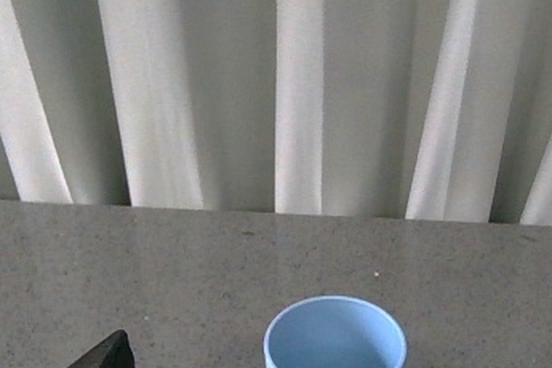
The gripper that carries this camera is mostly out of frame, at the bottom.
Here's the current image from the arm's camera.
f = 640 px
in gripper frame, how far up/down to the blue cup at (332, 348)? Shift 19.6 cm down.
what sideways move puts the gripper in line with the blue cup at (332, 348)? From here, 1.0 cm left.
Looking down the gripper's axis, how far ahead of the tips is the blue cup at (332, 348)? Close to 22.5 cm.
